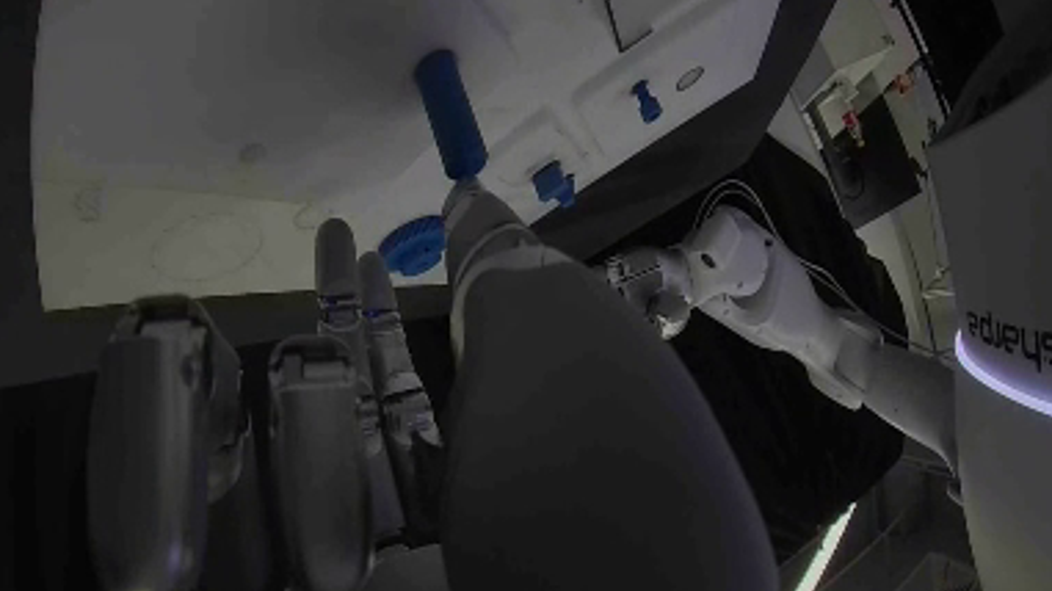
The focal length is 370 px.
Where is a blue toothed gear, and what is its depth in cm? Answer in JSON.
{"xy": [415, 247], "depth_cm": 26.7}
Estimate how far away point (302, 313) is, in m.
0.313
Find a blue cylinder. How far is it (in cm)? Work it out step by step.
Location: (448, 109)
Endpoints: (431, 56), (471, 176)
Apparent size = √((471 - 431)² + (176 - 56)²) = 126 px
Actual size ≈ 3.9 cm
Depth = focal length · actual size / apparent size = 370 · 3.9 / 126 = 11.5 cm
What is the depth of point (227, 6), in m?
0.067
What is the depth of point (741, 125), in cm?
37.4
